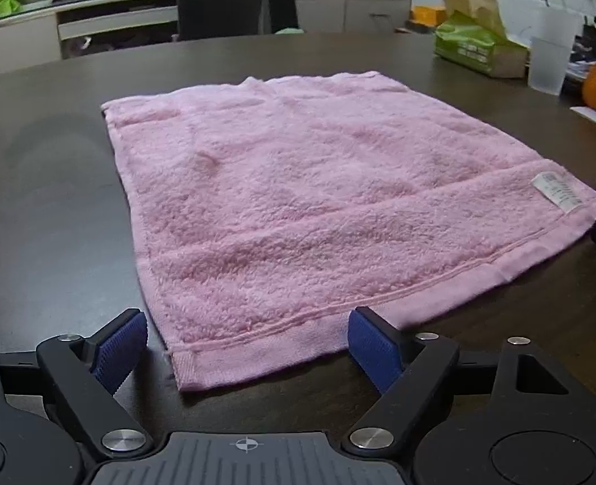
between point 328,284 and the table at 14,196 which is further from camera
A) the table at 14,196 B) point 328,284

A)

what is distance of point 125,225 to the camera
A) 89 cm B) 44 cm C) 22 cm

C)

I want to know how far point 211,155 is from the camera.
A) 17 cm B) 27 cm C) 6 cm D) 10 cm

B)

